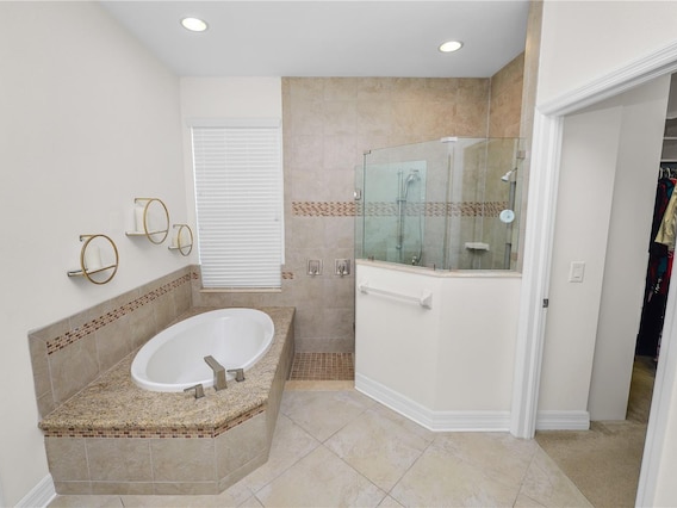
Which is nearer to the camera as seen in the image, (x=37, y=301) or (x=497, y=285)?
(x=37, y=301)

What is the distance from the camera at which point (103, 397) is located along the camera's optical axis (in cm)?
158

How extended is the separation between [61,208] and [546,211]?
2557 mm

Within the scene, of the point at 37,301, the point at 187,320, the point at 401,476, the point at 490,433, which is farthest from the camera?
the point at 187,320

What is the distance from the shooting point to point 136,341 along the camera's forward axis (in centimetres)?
211

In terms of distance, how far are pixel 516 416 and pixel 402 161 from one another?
1.82 m

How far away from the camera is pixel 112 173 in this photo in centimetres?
186

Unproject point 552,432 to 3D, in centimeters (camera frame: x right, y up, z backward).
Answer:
(135, -113, -197)

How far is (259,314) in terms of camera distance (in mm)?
2772

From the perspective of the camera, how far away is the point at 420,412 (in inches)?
80.6

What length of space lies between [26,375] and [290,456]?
1.35m

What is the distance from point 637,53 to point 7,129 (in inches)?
100

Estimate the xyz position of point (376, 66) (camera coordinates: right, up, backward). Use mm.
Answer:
(304, 1540, -2506)

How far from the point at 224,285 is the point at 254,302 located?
13.5 inches

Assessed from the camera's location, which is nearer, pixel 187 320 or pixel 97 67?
pixel 97 67

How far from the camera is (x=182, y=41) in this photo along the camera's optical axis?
2.11m

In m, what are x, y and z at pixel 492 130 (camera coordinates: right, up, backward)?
(1.38, 1.10, -2.77)

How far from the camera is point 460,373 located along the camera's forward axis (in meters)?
1.98

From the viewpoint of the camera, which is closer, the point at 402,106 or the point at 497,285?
the point at 497,285

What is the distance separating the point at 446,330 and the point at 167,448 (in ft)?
5.40

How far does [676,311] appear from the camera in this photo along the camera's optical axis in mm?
1031

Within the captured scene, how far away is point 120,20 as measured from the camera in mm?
1874

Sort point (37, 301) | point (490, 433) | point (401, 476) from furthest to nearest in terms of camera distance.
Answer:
point (490, 433), point (401, 476), point (37, 301)
